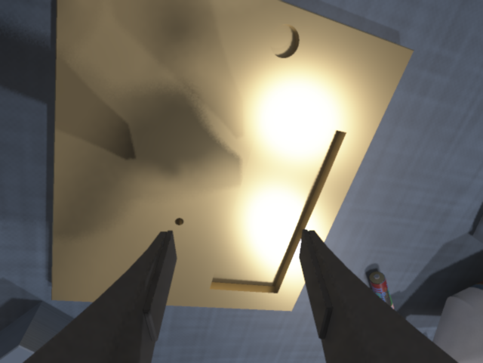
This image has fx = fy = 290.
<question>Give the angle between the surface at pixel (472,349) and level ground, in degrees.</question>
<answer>75°</answer>
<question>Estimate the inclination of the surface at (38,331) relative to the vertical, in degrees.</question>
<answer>0°</answer>
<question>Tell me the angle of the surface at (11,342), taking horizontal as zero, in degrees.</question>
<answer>90°</answer>
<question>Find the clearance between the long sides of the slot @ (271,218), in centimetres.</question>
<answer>4 cm</answer>
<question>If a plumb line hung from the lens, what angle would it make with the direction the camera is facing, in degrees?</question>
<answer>28°</answer>
